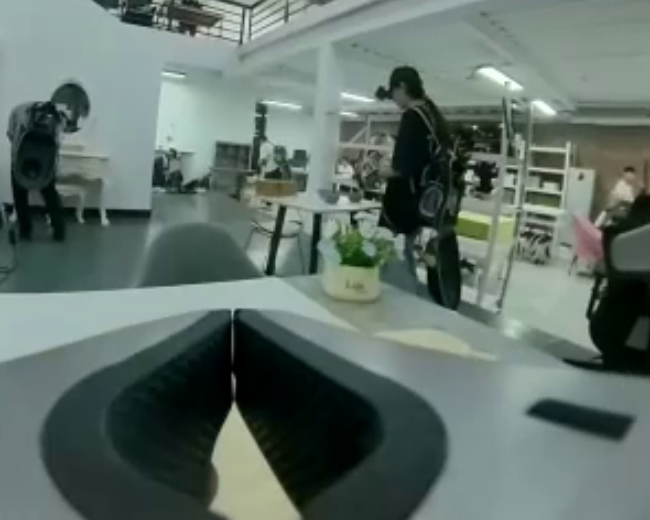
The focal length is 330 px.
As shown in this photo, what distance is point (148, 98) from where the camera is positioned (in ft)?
10.586

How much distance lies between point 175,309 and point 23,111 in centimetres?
243.7

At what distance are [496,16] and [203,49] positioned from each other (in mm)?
4516

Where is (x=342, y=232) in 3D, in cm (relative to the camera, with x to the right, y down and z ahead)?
(3.9, -5.9, 75.2)

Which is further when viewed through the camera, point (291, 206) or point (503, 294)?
point (503, 294)

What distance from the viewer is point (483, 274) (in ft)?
9.206

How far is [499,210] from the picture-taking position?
263.0cm

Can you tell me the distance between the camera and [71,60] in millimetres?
2424

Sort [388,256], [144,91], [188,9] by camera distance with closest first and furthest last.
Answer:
[388,256]
[144,91]
[188,9]

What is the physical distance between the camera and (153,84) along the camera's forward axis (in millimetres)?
3210

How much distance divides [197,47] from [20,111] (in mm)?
3904

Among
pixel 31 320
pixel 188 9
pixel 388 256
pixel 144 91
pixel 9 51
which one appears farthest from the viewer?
pixel 188 9

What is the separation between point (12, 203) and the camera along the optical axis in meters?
2.500

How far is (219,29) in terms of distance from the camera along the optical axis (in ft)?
15.930

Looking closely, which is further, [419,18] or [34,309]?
[419,18]

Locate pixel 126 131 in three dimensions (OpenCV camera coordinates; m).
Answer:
(-2.256, -1.388, 3.162)

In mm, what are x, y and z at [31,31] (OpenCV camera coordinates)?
(-2988, -2192, 1988)

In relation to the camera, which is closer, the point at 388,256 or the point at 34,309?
the point at 34,309

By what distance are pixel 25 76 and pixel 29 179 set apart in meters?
1.567

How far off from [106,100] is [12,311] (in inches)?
141.61

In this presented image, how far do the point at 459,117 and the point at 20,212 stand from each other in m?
4.140

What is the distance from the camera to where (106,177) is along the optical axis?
2937 millimetres

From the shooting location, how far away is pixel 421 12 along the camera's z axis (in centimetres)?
255.1
